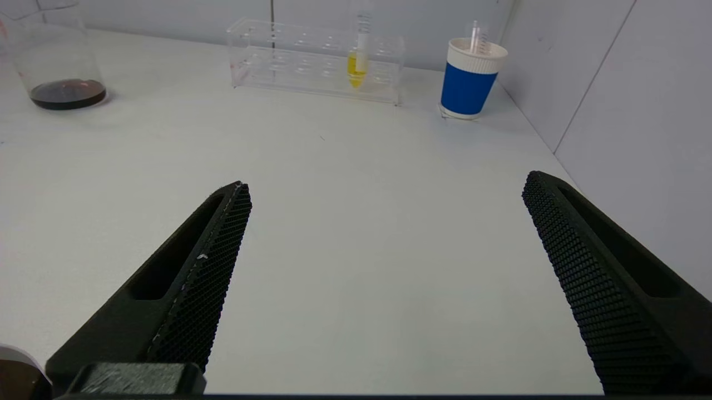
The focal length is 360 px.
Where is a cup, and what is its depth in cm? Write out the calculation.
Location: (473, 68)
Edges: (464, 119), (477, 52)
Size in the image = sqrt((477 - 464)^2 + (119 - 52)^2) = 68 px
Real size ≈ 9.1 cm
Depth = focal length * real size / size in the image = 360 * 9.1 / 68 = 48.2 cm
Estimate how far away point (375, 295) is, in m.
0.260
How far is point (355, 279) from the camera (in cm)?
26.9
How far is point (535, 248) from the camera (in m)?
0.317
